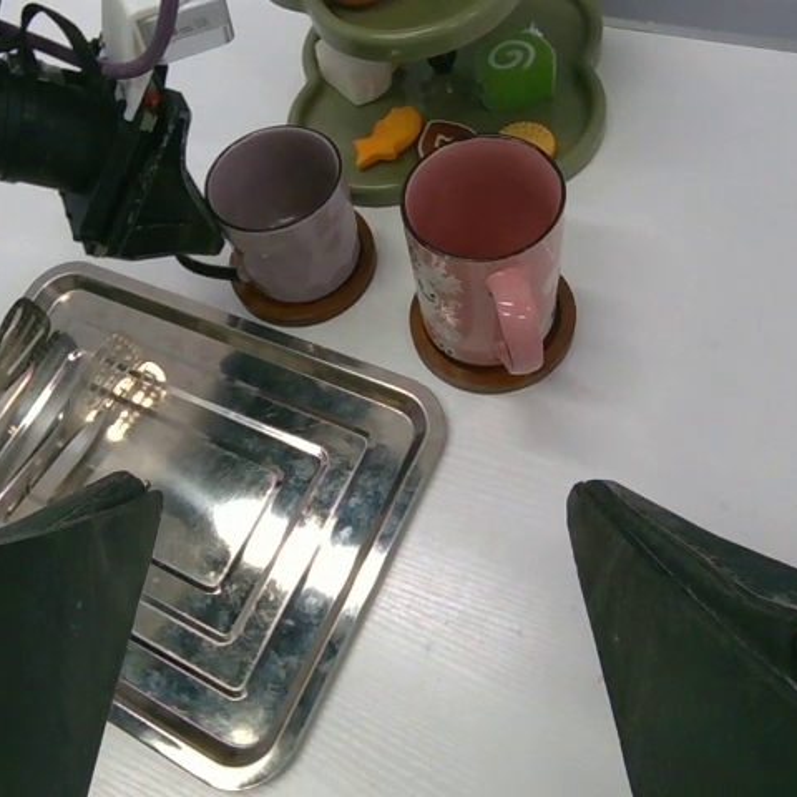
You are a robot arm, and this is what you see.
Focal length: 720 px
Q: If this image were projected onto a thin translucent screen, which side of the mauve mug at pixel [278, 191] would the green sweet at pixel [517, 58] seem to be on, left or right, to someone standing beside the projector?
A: right
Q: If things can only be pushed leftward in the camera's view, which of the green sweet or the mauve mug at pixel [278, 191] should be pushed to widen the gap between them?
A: the mauve mug
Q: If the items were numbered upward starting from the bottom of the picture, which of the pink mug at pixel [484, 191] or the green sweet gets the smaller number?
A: the pink mug
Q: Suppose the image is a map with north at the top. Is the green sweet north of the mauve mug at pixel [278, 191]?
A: yes
